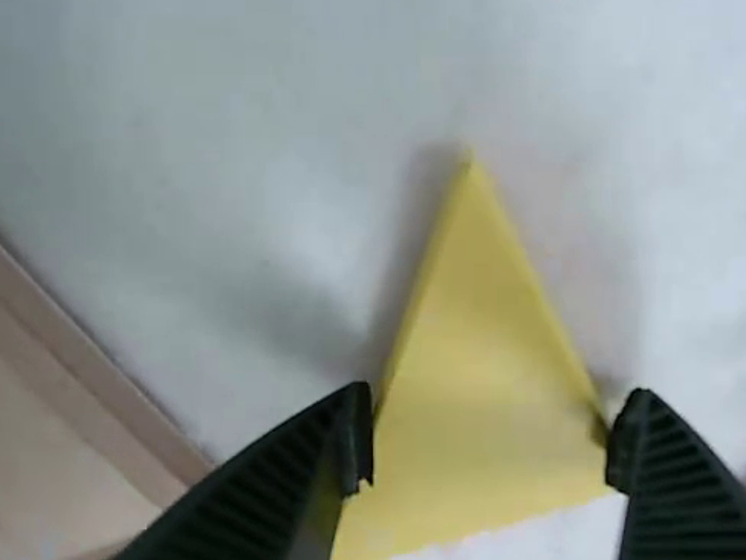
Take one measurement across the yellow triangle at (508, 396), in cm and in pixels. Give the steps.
Actual size ≈ 3.9 cm
Endpoints: (387, 362), (603, 423)
Size in the image = √((603 - 387)² + (423 - 362)²) = 224 px
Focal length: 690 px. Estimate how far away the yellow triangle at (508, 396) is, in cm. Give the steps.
Depth = focal length × actual size / size in the image = 690 × 3.9 / 224 = 12.0 cm
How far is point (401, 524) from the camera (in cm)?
13.5
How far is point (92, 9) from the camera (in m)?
0.099
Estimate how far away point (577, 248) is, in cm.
11.1
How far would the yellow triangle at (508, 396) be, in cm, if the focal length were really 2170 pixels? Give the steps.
Depth = focal length × actual size / size in the image = 2170 × 3.9 / 224 = 37.8 cm
